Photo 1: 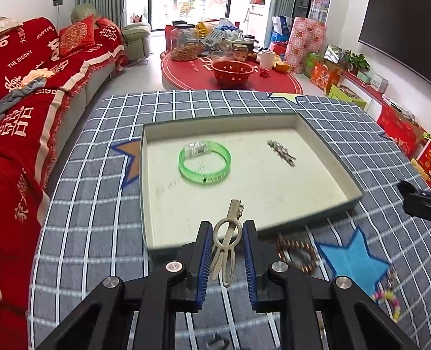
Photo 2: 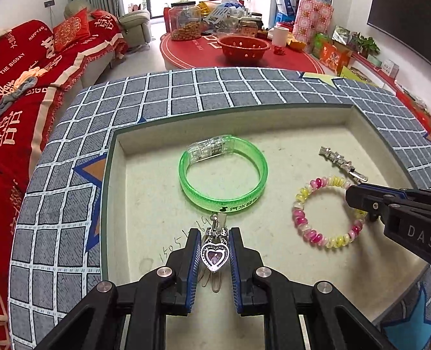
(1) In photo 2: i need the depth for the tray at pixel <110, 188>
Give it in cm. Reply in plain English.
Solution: The estimated depth of the tray at pixel <110, 188> from the camera is 13.9 cm.
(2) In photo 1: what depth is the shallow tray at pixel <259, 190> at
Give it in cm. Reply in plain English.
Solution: The z-distance from the camera to the shallow tray at pixel <259, 190> is 27.4 cm.
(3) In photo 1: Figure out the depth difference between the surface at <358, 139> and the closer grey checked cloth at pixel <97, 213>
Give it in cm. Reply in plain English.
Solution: Compared with the grey checked cloth at pixel <97, 213>, the surface at <358, 139> is farther from the lens by 15.6 cm.
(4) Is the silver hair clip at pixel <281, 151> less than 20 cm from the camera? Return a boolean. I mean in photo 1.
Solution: False
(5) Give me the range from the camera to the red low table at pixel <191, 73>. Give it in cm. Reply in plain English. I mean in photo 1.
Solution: The red low table at pixel <191, 73> has a depth from the camera of 87.9 cm.
